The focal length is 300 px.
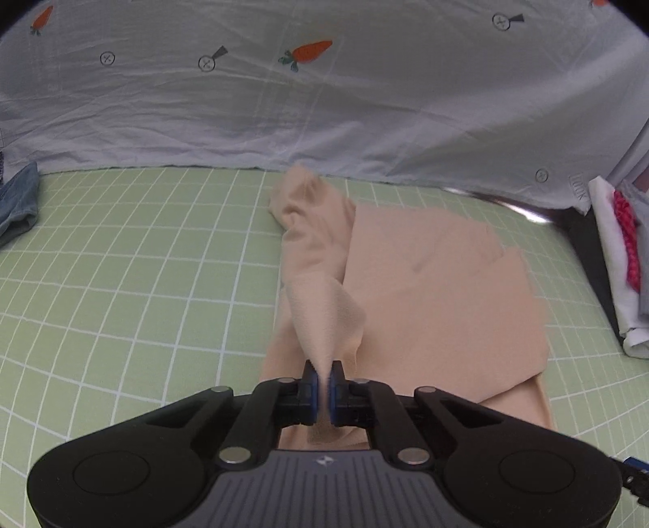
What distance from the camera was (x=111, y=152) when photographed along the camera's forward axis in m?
0.38

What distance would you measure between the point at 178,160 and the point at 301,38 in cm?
25.3

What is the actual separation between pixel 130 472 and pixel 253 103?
45.3 cm

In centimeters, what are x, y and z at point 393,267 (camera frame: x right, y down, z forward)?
(6.7, -2.5, 28.5)

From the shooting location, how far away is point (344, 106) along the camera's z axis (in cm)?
37.8

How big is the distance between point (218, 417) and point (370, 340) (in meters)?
0.17

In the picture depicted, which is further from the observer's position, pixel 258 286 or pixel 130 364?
pixel 258 286

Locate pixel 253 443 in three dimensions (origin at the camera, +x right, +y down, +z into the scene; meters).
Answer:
(-0.017, 0.035, 0.064)

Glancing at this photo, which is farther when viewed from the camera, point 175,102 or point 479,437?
point 175,102

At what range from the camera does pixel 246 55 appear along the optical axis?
0.31 m

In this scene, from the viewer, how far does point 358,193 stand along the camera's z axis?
0.40 metres

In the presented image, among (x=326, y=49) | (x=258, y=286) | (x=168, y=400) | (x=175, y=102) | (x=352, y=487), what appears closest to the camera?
(x=352, y=487)

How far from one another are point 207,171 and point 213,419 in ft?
1.31

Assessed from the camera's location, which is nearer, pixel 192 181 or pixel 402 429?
pixel 402 429

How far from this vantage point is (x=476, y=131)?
0.37m

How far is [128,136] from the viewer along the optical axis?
0.38m

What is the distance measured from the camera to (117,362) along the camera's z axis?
19.6cm

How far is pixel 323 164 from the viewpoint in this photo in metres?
0.42

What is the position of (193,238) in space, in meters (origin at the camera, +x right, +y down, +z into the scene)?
(-0.138, -0.058, 0.295)

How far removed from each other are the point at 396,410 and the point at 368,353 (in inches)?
5.85

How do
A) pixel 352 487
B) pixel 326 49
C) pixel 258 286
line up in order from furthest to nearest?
pixel 326 49, pixel 258 286, pixel 352 487

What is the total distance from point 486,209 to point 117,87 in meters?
0.66

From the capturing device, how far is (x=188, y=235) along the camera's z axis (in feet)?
0.97
